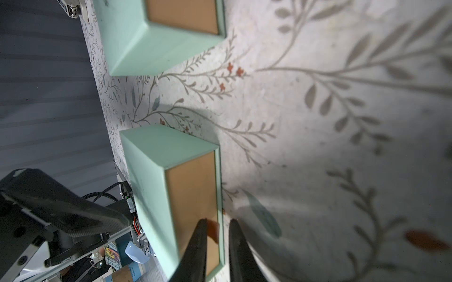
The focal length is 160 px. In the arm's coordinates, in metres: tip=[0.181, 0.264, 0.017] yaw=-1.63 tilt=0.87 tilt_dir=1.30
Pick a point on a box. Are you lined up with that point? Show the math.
Box: at (173, 162)
Going straight down, the gripper lands at: (231, 220)
Error right in the picture ≈ -0.014 m
Error up in the picture ≈ 0.042 m
Picture right, in the arm's axes = (cos(yaw), sin(yaw)) = (cos(-1.63), sin(-1.63)) = (-0.059, -0.998)
Picture up, in the arm's axes = (-sin(yaw), cos(yaw)) = (0.998, -0.059)
Move = error right × picture right + error up × picture up = -0.014 × (-0.059, -0.998) + 0.042 × (0.998, -0.059) = (0.043, 0.011) m
New position = tip + move = (0.181, 0.264) + (0.043, 0.011) = (0.224, 0.275) m
Length of the move = √(0.043² + 0.011²) = 0.044 m
Lined up (within 0.02 m)? 0.044 ≥ 0.02, so no
